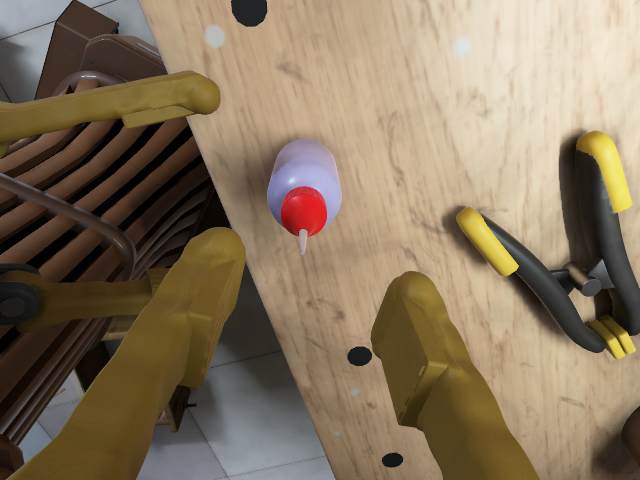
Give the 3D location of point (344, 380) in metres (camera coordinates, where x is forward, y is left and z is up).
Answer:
(0.331, -0.019, -0.109)

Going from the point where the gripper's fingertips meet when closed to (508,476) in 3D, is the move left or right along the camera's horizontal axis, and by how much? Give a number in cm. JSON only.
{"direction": "right", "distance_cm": 3.7}

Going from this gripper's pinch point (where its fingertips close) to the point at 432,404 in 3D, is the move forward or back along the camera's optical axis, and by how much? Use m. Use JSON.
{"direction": "back", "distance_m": 0.032}

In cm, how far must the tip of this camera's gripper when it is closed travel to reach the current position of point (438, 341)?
4.3

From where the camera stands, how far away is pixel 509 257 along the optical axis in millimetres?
262

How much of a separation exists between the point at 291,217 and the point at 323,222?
0.051 ft

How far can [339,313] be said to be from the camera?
11.97 inches

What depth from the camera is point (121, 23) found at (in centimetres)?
93.1

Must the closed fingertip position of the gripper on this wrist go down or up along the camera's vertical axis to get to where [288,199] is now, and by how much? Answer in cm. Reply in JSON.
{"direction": "up", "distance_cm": 3.4}

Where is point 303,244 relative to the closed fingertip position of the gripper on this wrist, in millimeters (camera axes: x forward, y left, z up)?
(26, 4, 15)

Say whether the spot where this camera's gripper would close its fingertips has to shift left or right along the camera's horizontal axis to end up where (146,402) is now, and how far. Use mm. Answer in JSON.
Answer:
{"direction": "left", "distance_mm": 27}

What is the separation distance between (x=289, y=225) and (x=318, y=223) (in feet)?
0.042

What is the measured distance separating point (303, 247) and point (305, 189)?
41 millimetres

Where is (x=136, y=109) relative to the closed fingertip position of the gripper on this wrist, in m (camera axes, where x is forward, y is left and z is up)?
(0.035, 0.070, 0.069)

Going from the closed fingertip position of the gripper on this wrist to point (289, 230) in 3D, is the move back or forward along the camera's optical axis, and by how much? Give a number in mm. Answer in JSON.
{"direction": "forward", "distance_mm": 55}

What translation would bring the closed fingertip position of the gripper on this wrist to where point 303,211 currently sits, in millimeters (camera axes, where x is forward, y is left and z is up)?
(45, 4, 29)

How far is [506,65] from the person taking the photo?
23.5cm

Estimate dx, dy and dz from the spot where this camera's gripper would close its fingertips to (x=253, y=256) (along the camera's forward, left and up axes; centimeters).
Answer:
(14.8, 4.1, 0.6)

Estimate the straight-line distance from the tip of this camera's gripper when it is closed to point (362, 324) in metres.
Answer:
0.182

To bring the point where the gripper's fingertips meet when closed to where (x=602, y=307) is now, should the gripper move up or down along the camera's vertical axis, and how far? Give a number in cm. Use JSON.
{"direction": "down", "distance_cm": 3.2}
